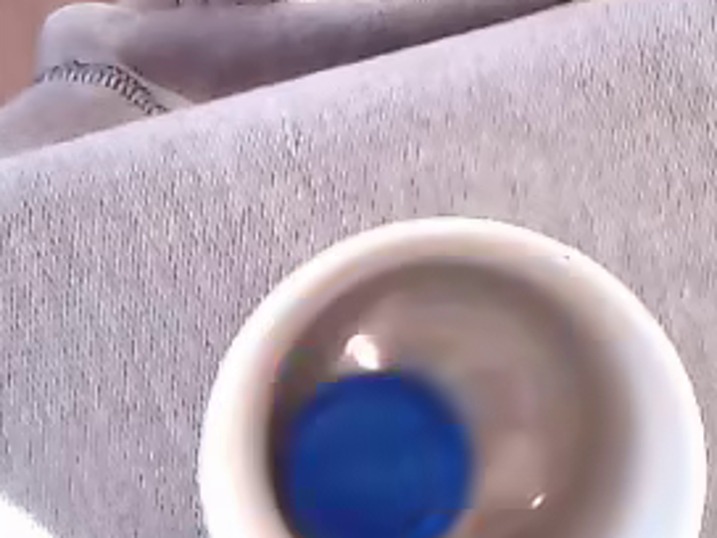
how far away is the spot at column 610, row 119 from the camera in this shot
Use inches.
about 10.5 in

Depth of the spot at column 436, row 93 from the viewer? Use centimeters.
about 26.9 cm

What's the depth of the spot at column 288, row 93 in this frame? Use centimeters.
about 27.1 cm

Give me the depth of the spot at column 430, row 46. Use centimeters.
about 27.3 cm

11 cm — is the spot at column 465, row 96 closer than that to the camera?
no

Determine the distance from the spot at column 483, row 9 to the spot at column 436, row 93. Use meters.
about 0.025 m

